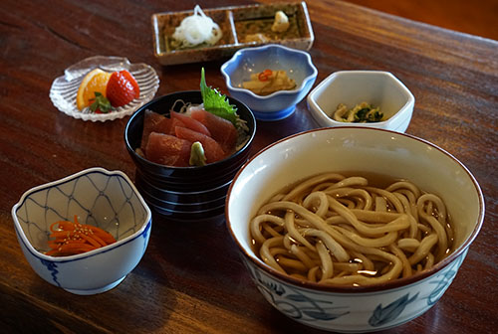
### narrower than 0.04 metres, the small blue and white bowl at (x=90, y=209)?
no

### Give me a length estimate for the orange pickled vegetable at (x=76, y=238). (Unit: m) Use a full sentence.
From one end to the other, the orange pickled vegetable at (x=76, y=238) is roughly 0.050 metres.

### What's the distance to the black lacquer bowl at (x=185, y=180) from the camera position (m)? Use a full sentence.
Relative to the camera, the black lacquer bowl at (x=185, y=180) sits at a depth of 0.685 metres.

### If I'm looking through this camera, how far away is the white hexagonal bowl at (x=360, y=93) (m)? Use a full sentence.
The white hexagonal bowl at (x=360, y=93) has a depth from the camera of 0.814 metres.

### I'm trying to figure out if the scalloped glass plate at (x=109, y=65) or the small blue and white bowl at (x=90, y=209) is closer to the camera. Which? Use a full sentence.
When the scalloped glass plate at (x=109, y=65) and the small blue and white bowl at (x=90, y=209) are compared by distance to the camera, the closer is the small blue and white bowl.

